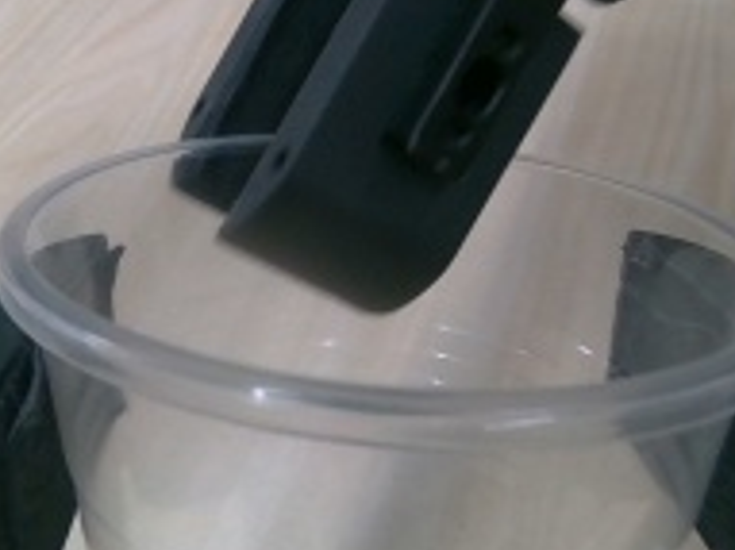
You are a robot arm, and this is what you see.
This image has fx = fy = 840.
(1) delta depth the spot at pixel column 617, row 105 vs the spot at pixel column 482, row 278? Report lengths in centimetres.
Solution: 11.1
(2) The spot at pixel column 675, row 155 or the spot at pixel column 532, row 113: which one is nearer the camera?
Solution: spot at pixel column 532, row 113
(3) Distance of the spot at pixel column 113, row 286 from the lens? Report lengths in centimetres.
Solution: 9.9
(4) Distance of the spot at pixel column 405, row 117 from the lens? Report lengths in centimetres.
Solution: 8.8
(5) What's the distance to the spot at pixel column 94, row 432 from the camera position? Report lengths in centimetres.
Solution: 6.9
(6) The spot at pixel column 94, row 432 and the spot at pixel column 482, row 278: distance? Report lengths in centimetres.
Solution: 7.1
